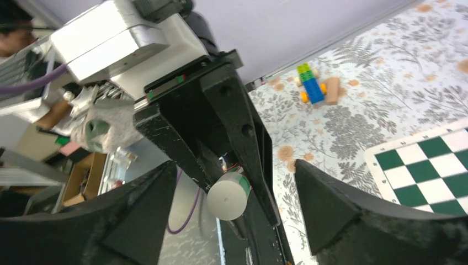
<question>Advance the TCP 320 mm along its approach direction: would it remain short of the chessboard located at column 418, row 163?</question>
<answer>No.</answer>
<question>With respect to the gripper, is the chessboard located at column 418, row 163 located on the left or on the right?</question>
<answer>I'd say right.</answer>
